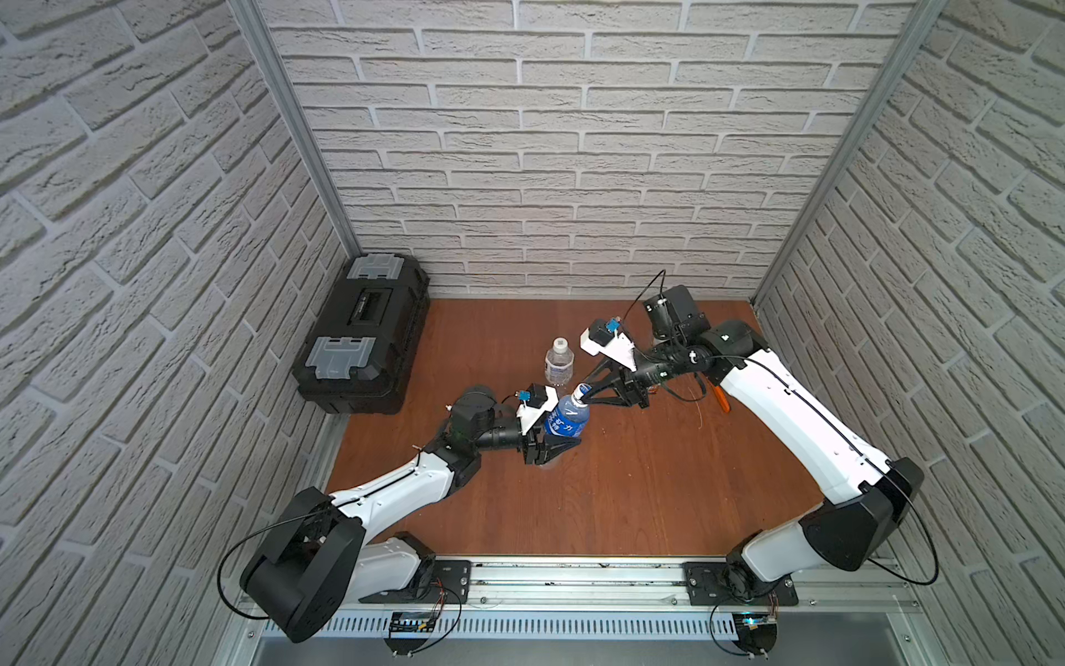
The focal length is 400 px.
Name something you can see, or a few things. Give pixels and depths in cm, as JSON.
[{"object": "clear labelled standing bottle", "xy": [559, 364], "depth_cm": 87.1}, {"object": "aluminium base rail", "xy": [538, 597], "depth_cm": 76.1}, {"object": "black plastic toolbox", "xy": [359, 355], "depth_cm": 87.0}]
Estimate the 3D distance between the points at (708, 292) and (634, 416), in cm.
52.3
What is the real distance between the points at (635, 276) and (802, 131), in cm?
51.7
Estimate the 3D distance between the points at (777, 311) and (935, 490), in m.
0.599
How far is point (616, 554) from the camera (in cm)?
79.6
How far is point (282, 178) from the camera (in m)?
0.835
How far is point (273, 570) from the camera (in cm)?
42.8
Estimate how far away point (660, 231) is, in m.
1.095
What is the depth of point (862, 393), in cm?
85.9
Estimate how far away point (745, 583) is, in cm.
65.6
